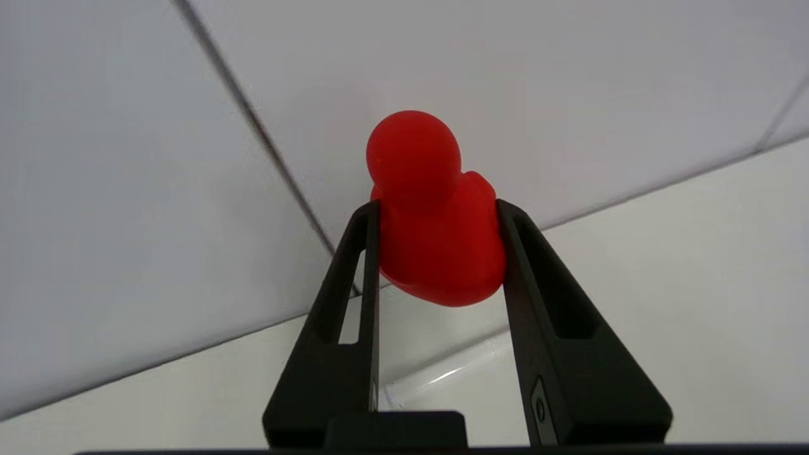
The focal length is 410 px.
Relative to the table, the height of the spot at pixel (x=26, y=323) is 4.0 inches.
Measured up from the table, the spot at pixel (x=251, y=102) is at 8.3 inches.
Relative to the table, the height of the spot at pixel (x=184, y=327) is 1.4 inches.
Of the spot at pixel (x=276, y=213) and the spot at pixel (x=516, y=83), the spot at pixel (x=516, y=83) is higher.
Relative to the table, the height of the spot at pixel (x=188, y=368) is 0.0 inches.
